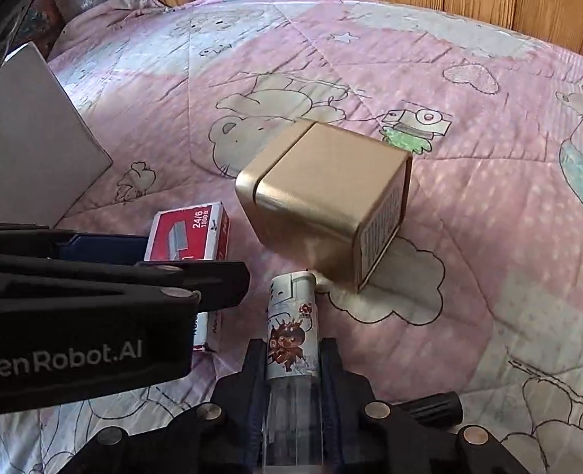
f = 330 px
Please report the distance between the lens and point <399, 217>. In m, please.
0.136 m.
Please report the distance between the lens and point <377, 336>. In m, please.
0.121 m.
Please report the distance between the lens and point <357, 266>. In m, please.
0.113 m.
